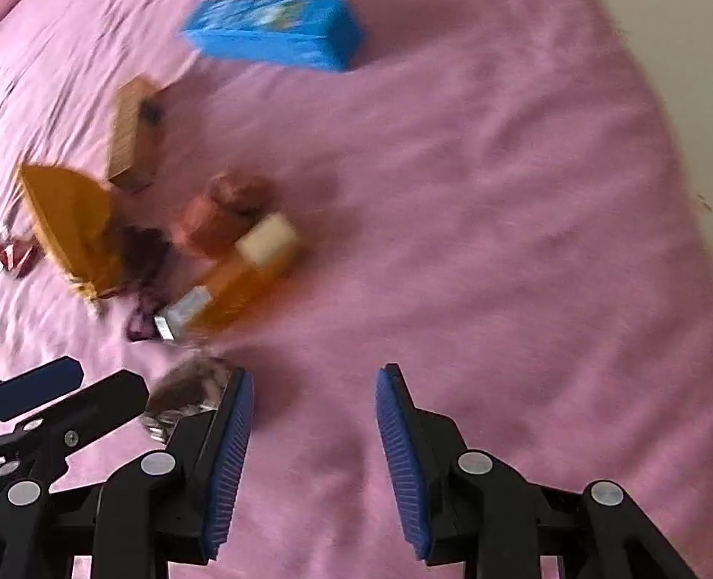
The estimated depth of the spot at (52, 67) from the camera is 59 centimetres.
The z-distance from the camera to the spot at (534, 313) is 25 centimetres.
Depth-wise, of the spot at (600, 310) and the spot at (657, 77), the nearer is the spot at (600, 310).
